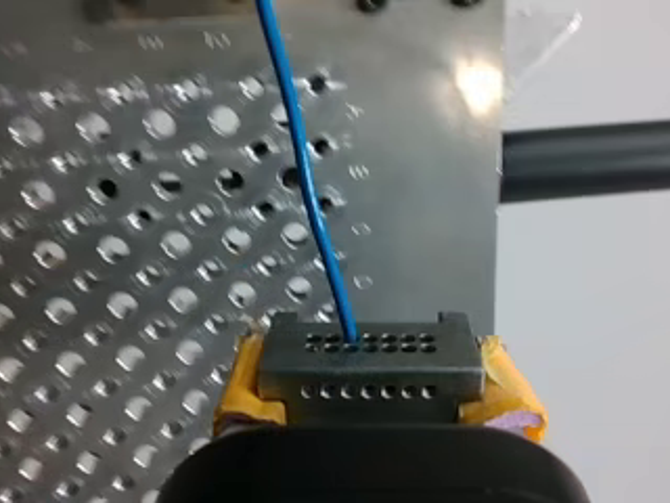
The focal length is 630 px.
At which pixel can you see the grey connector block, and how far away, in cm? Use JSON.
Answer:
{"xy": [367, 357], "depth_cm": 11.7}

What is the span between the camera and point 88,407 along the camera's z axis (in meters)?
0.227

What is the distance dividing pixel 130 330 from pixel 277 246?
0.192 ft

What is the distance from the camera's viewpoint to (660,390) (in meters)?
0.279

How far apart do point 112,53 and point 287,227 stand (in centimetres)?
7.5

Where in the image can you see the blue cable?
(310, 200)

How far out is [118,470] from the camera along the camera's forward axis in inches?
9.23

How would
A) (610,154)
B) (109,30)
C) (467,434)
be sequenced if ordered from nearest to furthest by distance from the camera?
(467,434) → (109,30) → (610,154)

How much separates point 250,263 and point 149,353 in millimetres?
48

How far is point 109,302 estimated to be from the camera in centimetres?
21.7

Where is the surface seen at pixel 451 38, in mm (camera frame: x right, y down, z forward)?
(37, -68, 204)

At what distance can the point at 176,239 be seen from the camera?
0.213 metres

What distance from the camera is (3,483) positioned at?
23.2 centimetres

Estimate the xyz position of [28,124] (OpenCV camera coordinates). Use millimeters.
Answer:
(-94, -39, 200)

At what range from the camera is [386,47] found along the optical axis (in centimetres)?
20.3

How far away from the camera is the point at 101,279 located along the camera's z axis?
0.215m

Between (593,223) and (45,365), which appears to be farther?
(593,223)

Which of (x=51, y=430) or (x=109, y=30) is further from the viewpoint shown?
(x=51, y=430)

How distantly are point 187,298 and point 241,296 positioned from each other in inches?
0.73
